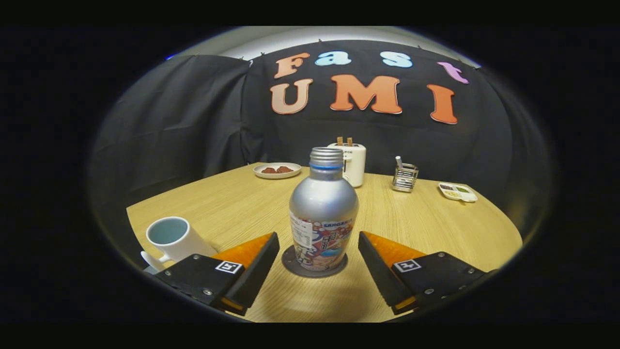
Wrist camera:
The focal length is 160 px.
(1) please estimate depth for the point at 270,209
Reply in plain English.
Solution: The distance between the lens and the point at 270,209 is 390 mm.
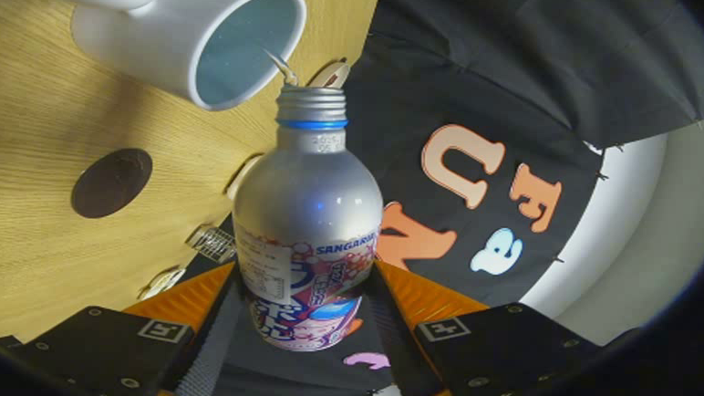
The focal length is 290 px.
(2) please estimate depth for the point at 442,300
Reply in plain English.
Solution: The distance between the lens and the point at 442,300 is 112 mm.
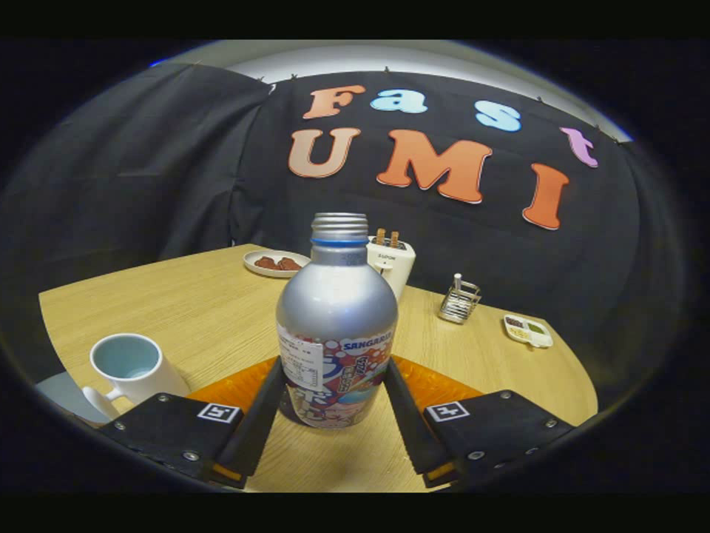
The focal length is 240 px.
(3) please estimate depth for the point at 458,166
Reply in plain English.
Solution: The distance between the lens and the point at 458,166 is 756 mm.
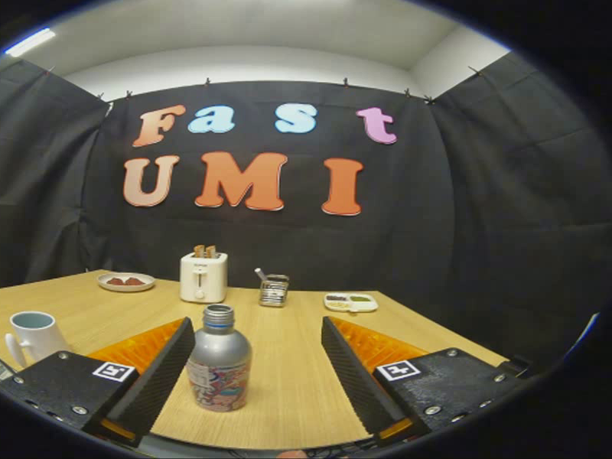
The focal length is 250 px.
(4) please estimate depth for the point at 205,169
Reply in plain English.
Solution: The distance between the lens and the point at 205,169 is 1021 mm.
